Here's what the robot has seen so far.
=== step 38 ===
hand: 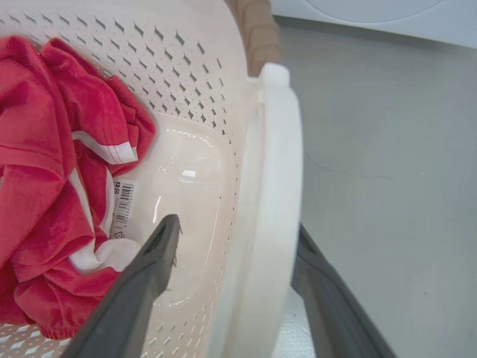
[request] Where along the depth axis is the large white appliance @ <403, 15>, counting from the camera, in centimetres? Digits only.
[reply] 17.5
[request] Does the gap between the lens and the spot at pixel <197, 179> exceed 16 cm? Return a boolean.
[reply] True
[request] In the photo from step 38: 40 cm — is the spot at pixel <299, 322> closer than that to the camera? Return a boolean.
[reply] True
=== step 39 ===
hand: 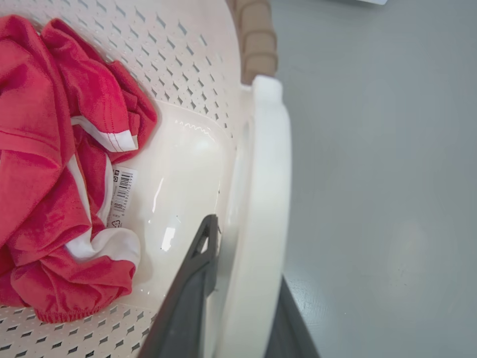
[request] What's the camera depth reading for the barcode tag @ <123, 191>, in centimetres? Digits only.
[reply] 20.4
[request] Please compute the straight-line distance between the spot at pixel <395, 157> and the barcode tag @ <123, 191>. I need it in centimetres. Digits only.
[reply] 22.5
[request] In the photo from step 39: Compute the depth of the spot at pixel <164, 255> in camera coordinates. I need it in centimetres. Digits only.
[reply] 20.5
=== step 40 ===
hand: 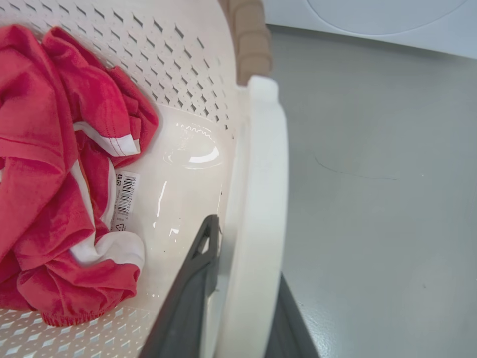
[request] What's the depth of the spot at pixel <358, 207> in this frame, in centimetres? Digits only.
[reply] 20.1
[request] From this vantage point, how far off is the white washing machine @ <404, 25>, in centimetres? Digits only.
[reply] 18.2
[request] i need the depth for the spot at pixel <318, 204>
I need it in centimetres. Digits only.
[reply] 20.4
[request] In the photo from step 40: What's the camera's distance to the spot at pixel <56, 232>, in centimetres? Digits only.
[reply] 15.4
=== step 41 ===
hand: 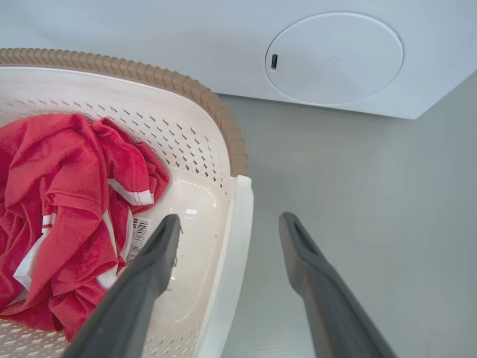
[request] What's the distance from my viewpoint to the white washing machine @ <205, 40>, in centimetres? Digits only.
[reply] 19.6
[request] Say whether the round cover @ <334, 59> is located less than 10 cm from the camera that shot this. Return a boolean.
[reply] False
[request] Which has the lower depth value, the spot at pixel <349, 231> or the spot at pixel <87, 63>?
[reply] spot at pixel <87, 63>
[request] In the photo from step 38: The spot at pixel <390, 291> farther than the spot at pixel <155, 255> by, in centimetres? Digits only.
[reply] 12.1
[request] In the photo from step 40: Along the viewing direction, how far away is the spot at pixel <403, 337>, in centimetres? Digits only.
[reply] 19.4
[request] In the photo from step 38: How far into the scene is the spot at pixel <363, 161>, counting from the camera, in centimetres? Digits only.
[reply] 20.8
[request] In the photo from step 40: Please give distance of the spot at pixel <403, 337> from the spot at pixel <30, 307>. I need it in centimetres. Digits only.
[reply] 28.6
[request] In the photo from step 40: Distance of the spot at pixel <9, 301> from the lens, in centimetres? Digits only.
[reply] 16.3
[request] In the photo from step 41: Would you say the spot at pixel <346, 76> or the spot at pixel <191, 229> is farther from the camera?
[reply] spot at pixel <191, 229>
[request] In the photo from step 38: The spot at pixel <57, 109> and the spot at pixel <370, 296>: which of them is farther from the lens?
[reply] spot at pixel <370, 296>
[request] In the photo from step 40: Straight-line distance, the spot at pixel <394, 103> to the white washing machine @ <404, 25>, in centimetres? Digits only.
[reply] 5.7
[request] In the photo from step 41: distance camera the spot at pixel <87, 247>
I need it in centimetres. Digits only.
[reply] 20.7
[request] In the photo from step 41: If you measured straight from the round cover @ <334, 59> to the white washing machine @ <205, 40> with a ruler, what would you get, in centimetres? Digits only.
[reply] 10.2
